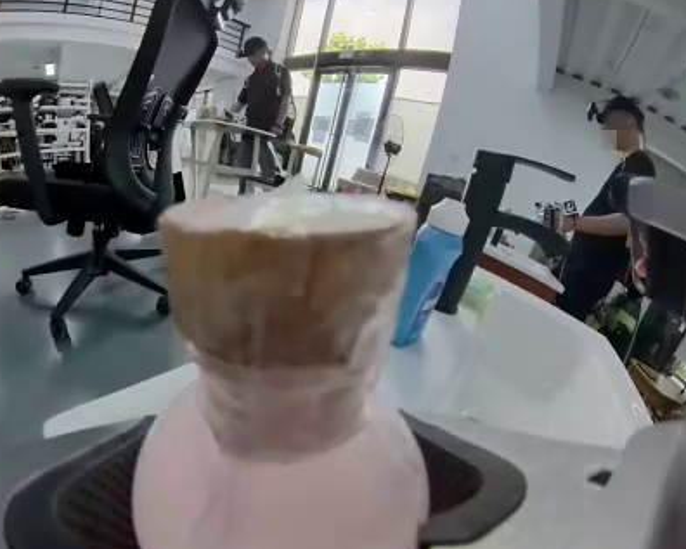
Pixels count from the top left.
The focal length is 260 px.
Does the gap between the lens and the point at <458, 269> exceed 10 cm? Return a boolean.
true

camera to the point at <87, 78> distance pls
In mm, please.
roughly 2891 mm

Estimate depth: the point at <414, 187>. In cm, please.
roughly 422.4 cm

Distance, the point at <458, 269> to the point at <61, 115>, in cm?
roughly 603.8 cm

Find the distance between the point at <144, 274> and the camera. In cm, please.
roughly 77.8 cm

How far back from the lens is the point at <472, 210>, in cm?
roughly 27.4 cm

